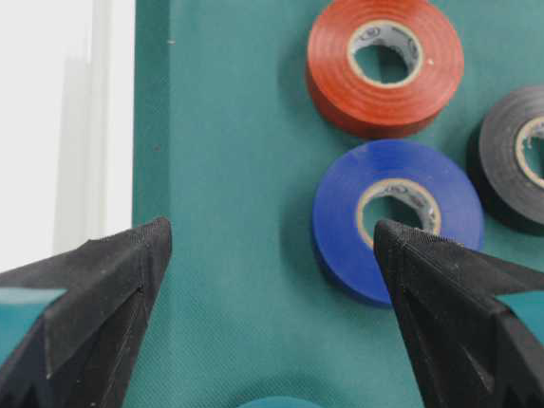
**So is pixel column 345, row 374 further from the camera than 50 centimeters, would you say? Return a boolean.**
false

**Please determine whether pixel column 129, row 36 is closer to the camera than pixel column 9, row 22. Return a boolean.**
true

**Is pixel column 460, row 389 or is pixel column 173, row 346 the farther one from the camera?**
pixel column 173, row 346

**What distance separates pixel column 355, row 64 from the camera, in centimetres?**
29.1 centimeters

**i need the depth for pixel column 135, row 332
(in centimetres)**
14.0 centimeters

